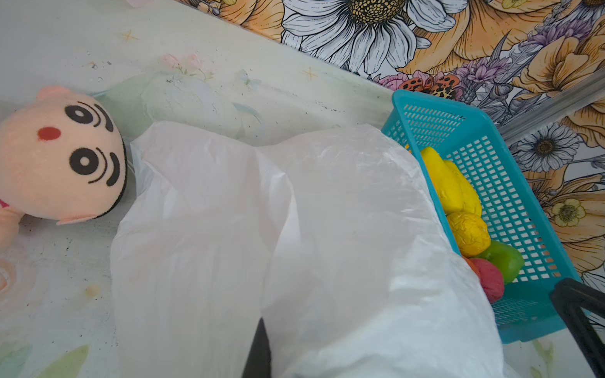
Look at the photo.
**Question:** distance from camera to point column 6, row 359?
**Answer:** About 7.6 inches

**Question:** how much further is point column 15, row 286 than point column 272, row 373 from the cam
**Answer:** About 5.6 inches

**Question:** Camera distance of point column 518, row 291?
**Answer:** About 19.1 inches

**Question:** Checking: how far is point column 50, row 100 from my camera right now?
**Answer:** About 8.3 inches

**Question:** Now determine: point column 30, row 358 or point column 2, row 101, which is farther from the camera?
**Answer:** Point column 2, row 101

